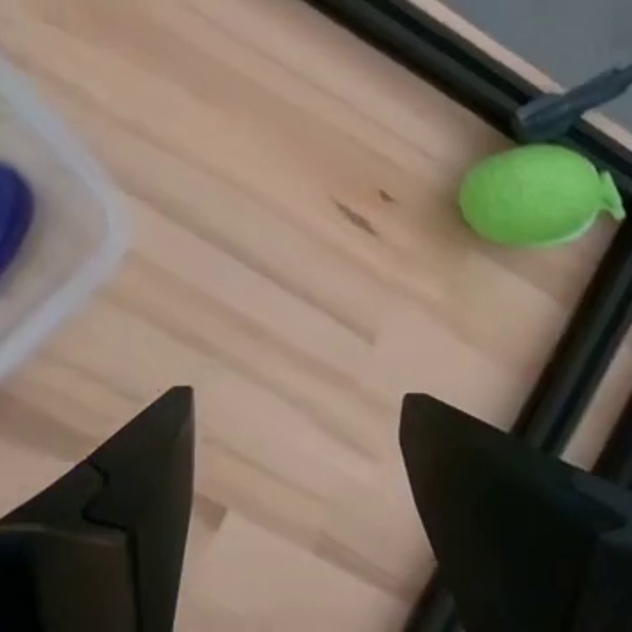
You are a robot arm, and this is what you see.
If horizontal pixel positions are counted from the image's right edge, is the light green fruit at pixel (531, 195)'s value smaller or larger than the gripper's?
Smaller
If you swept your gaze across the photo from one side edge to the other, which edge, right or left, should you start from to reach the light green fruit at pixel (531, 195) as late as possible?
Left
